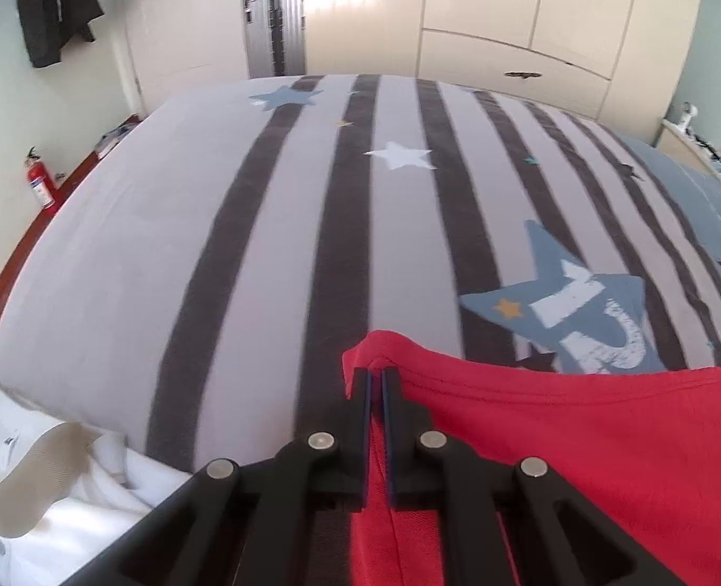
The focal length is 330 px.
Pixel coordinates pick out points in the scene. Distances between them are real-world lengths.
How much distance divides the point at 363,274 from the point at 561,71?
1238mm

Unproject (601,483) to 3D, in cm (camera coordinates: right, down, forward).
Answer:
(13.3, 10.7, 12.1)

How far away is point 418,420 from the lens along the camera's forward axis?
0.282ft

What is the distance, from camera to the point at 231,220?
275 mm

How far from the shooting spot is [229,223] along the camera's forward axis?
0.273m

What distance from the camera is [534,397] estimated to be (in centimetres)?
14.1

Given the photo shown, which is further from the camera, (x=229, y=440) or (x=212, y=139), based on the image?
(x=212, y=139)

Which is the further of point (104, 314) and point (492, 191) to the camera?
point (492, 191)

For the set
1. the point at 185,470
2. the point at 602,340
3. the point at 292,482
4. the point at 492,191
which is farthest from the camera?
the point at 492,191

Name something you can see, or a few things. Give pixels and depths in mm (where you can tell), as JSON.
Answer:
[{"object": "bed", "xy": [277, 238], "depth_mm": 261}, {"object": "white shirt", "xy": [40, 493]}]

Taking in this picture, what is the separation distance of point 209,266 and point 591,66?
1.398m

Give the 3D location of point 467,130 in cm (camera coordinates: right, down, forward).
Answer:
(14.1, -21.9, 38.2)

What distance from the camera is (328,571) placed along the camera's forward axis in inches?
4.64

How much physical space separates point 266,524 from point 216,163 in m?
0.373

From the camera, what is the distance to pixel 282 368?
0.196 meters

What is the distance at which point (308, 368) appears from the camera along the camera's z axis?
0.646ft

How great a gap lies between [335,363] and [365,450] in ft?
0.409

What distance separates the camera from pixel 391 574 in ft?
0.355
